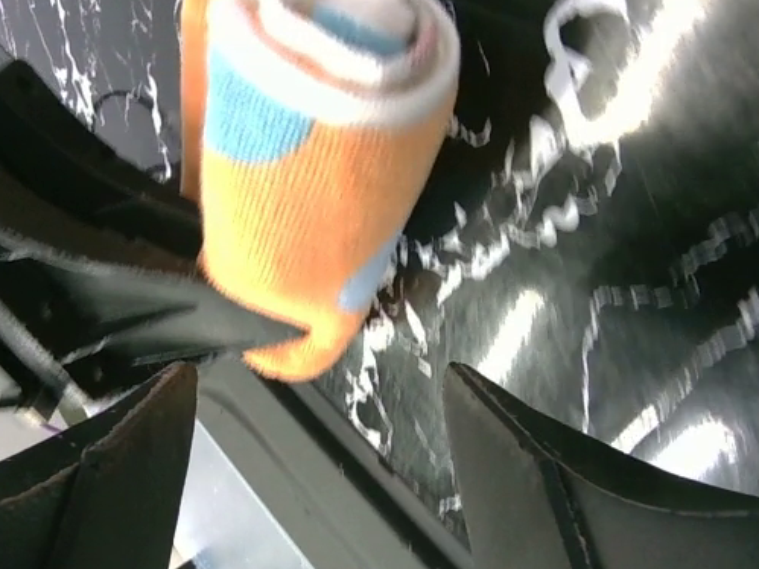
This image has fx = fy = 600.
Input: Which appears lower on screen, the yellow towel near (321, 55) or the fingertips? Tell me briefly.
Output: The fingertips are lower in the image.
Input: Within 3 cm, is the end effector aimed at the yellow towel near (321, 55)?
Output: no
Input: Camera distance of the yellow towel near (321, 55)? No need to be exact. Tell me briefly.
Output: Around 12 cm.
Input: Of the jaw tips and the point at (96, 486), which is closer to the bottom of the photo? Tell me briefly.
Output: The point at (96, 486) is closer to the bottom edge than the jaw tips.
